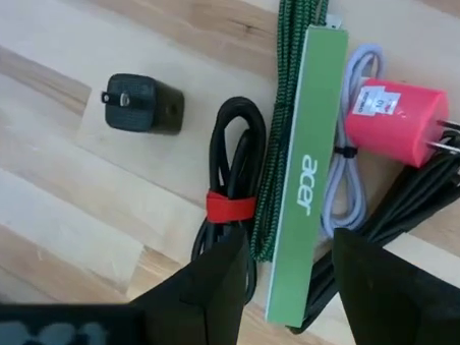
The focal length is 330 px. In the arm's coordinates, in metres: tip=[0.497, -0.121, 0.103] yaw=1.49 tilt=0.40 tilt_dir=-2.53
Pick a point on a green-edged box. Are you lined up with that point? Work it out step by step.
Green-edged box: at (297, 178)
Where the gripper would land: (301, 233)
Gap right in the image ≈ -0.002 m
Gap up in the image ≈ 0.022 m
Image right, in the arm's axes = (cos(yaw), sin(yaw)) = (cos(1.49), sin(1.49)) = (0.081, 0.997)
Image up, in the arm's axes = (-sin(yaw), cos(yaw)) = (-0.997, 0.081)
Move = gap right · image right + gap up · image up = -0.002 · (0.081, 0.997) + 0.022 · (-0.997, 0.081) = (-0.022, 0.000) m
Target = tip + move = (0.497, -0.121) + (-0.022, 0.000) = (0.475, -0.121) m
Length of the move = √((-0.022)² + 0.000²) = 0.022 m
Lined up (within 0.02 m)? 0.022 ≥ 0.02, so no
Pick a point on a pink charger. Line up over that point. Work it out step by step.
Pink charger: at (395, 120)
Where the gripper would land: (301, 233)
Gap right in the image ≈ 0.038 m
Gap up in the image ≈ 0.049 m
Image right, in the arm's axes = (cos(yaw), sin(yaw)) = (cos(1.49), sin(1.49)) = (0.081, 0.997)
Image up, in the arm's axes = (-sin(yaw), cos(yaw)) = (-0.997, 0.081)
Move = gap right · image right + gap up · image up = 0.038 · (0.081, 0.997) + 0.049 · (-0.997, 0.081) = (-0.046, 0.042) m
Target = tip + move = (0.497, -0.121) + (-0.046, 0.042) = (0.451, -0.079) m
Length of the move = √((-0.046)² + 0.042²) = 0.062 m
Lined up to begin with (within 0.02 m)? 0.062 ≥ 0.02, so no
